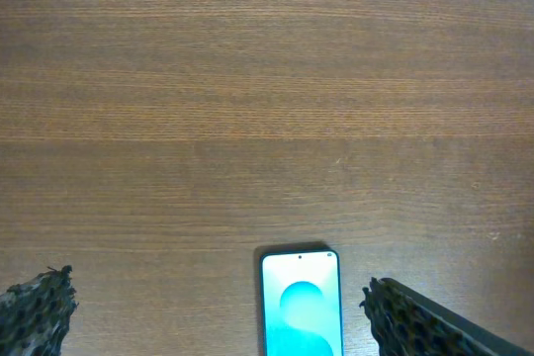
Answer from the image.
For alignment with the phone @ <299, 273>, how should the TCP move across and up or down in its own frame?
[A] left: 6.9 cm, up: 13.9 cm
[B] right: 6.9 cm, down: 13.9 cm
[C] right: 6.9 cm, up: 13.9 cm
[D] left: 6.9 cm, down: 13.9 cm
B
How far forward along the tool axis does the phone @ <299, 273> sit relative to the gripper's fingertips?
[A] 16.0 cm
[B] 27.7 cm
A
